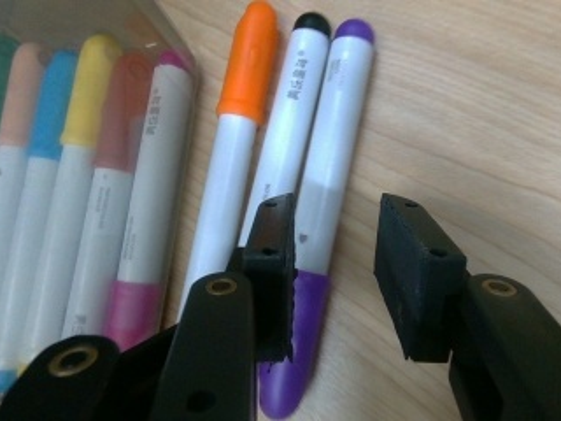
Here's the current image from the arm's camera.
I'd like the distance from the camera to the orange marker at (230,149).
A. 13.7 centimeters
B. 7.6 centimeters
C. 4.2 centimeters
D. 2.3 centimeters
A
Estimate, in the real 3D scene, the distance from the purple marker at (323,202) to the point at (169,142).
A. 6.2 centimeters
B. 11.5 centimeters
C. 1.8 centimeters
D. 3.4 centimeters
A
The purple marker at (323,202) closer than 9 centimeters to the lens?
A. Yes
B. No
B
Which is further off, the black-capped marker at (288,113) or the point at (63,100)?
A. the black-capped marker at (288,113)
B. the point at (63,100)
B
